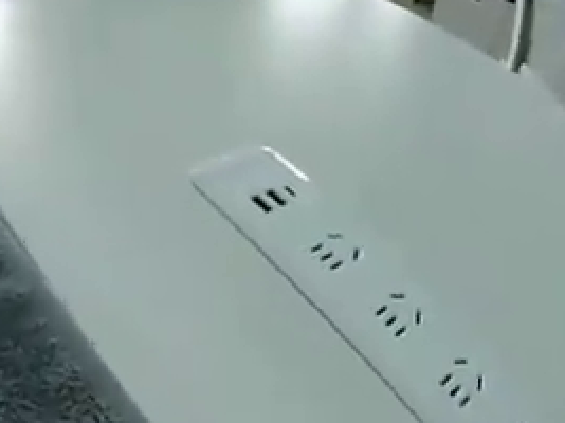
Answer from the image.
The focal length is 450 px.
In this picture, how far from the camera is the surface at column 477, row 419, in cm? It's about 16.0 cm away.
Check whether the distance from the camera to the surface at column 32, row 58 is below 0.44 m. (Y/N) Y
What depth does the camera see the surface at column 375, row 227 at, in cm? Maybe 23.1 cm.
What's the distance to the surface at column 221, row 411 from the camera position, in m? The surface at column 221, row 411 sits about 0.138 m away.
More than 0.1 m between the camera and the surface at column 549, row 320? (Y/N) Y
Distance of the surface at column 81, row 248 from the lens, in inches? I'd estimate 6.9 in.
